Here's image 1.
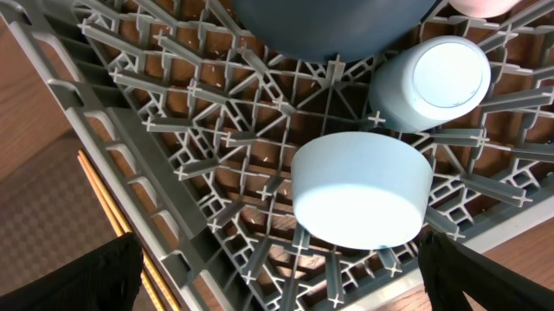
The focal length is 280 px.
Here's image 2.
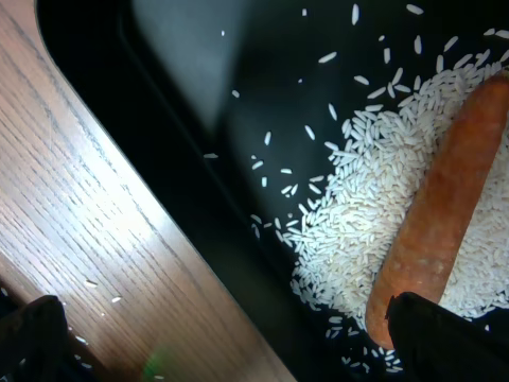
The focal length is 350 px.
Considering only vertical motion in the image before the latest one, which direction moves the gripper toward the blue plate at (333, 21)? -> Up
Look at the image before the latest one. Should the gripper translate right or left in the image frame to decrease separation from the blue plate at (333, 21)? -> Right
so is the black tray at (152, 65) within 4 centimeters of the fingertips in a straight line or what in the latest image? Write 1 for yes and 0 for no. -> 0
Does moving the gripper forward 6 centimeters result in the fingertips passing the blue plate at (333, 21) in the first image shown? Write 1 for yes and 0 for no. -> 0
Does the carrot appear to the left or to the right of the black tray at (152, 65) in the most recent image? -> Right
